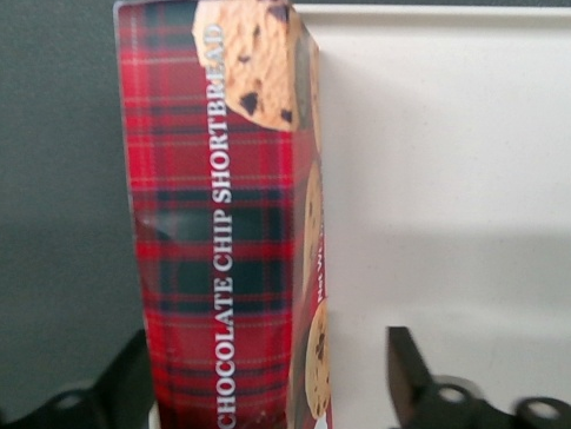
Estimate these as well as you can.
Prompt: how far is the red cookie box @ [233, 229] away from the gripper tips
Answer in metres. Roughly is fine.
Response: About 0.07 metres straight-line.

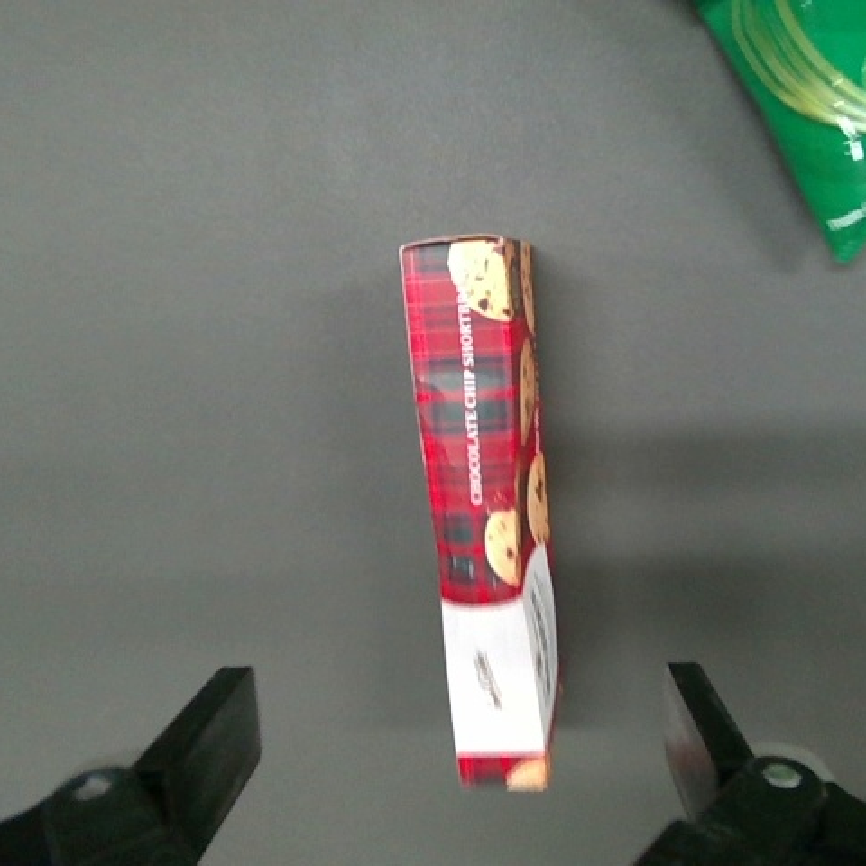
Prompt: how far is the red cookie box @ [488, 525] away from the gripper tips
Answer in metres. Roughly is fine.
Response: About 0.12 metres straight-line.

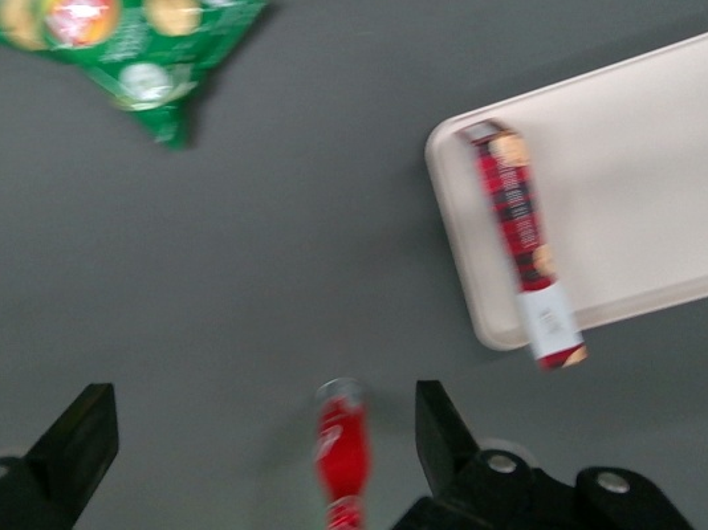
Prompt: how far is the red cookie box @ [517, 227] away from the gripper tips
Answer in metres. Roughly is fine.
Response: About 0.33 metres straight-line.

